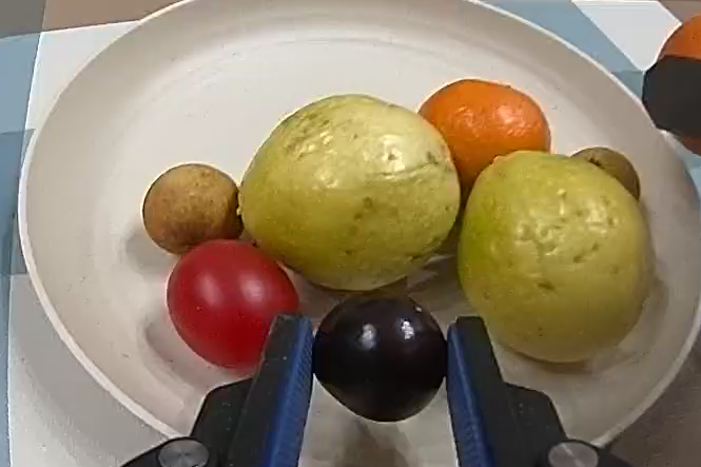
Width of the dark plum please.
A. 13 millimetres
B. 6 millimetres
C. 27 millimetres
C.
